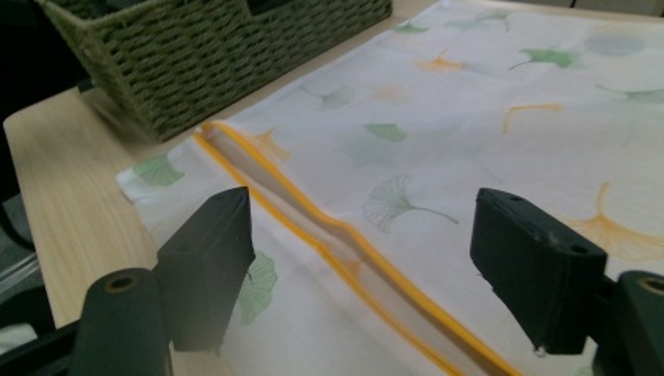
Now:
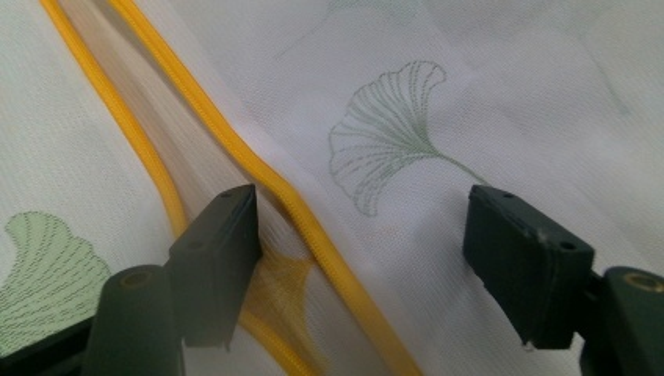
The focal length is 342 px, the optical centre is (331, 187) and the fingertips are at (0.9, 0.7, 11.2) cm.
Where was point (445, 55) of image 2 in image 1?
[410, 171]
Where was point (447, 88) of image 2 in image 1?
[413, 183]
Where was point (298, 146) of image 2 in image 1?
[348, 211]
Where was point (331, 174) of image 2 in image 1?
[365, 218]
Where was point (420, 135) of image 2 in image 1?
[404, 201]
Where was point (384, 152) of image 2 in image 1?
[389, 209]
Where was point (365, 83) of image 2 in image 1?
[376, 186]
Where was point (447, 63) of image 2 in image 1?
[411, 174]
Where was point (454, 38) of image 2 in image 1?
[412, 164]
